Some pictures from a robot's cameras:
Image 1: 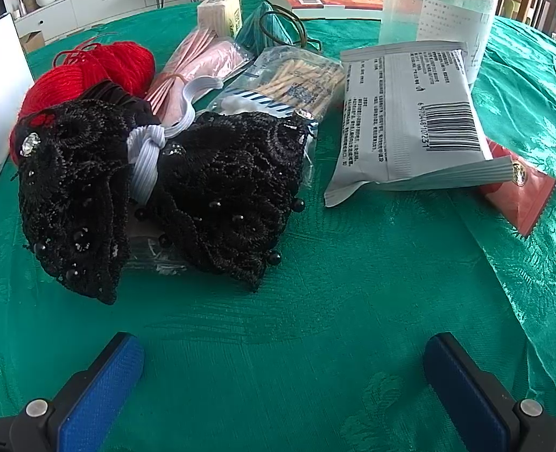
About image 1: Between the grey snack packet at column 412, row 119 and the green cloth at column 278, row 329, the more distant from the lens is the grey snack packet.
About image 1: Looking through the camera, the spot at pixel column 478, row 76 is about 26.0 cm away.
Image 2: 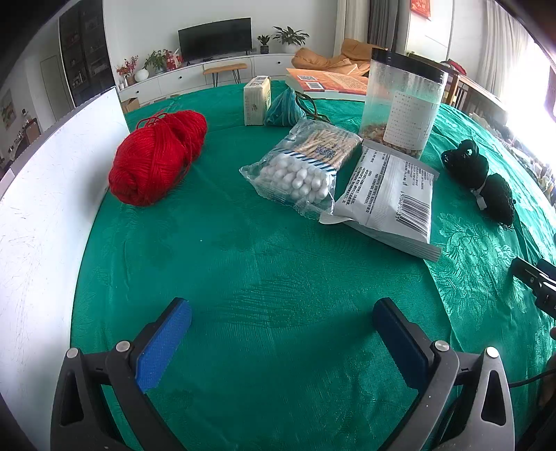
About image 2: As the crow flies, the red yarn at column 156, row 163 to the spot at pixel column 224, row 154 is 8.4 cm.
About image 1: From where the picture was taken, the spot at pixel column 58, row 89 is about 14.0 cm away.
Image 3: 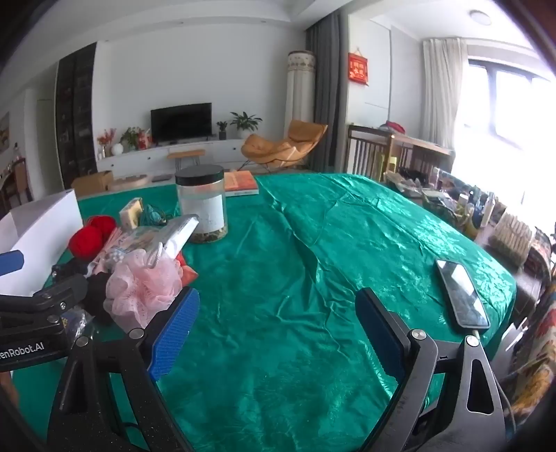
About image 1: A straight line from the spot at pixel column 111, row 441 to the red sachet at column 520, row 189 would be 21.8 cm long.
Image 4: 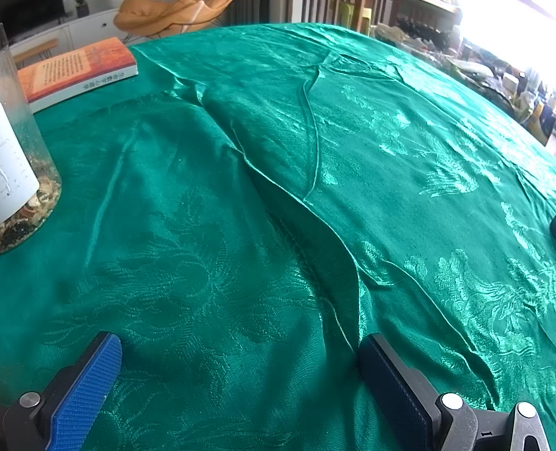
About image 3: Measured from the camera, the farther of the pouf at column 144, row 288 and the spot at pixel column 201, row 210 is the spot at pixel column 201, row 210.
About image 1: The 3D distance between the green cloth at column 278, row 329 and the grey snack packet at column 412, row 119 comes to 11.3 cm.
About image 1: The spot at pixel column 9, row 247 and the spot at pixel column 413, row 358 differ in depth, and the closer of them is the spot at pixel column 413, row 358.
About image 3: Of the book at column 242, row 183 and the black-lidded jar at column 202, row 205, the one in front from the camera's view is the black-lidded jar.
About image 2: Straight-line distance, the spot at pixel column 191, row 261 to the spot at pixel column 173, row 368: 7.2 cm.
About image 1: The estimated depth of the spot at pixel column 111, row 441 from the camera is 9.1 cm.
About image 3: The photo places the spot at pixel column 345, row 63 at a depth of 182.7 cm.
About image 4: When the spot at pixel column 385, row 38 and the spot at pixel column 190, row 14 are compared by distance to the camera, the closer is the spot at pixel column 385, row 38.
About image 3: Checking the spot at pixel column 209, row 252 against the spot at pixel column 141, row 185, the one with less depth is the spot at pixel column 209, row 252.
